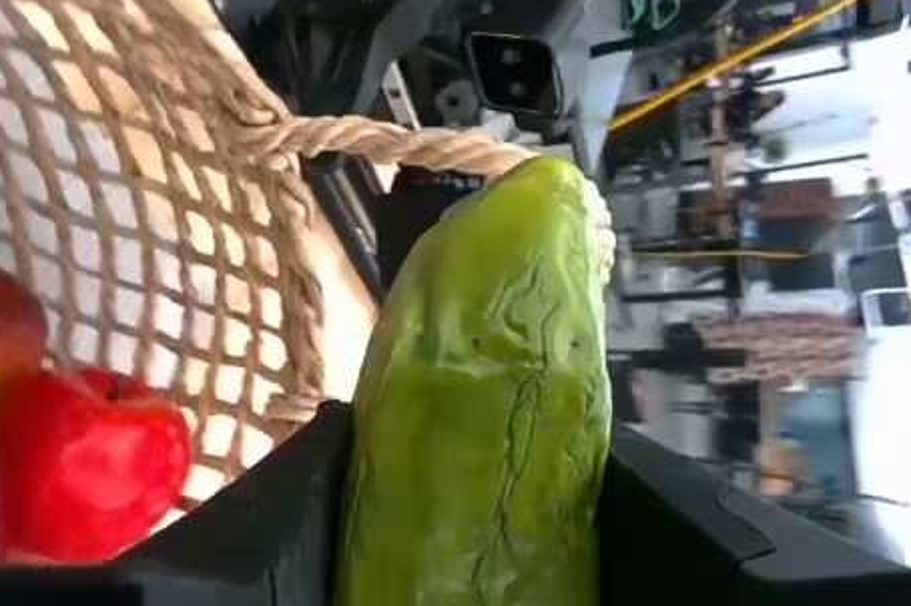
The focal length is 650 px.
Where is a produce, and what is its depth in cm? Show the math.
Position in the image: (468, 564)
Edge pixels: (353, 410), (609, 423)
Apparent size = sqrt((609 - 353)**2 + (423 - 410)**2) = 256 px
Actual size ~ 3.4 cm
Distance = focal length * actual size / apparent size = 650 * 3.4 / 256 = 8.6 cm
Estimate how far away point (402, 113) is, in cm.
32.6
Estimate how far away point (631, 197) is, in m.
4.811
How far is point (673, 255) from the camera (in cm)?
453.0
